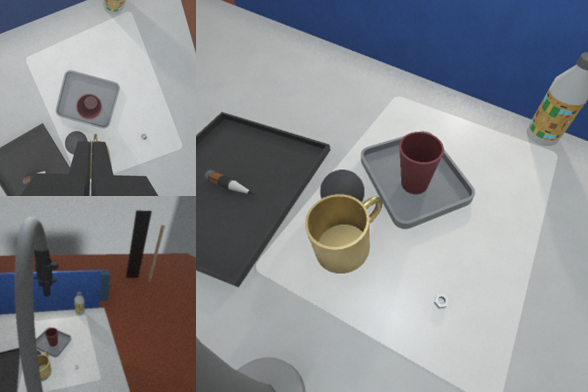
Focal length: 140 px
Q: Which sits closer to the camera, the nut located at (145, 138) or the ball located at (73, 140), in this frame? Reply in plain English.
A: The ball, it seems.
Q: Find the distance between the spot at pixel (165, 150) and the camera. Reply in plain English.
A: It's 442mm away.
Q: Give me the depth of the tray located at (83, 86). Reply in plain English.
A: It's 421mm away.
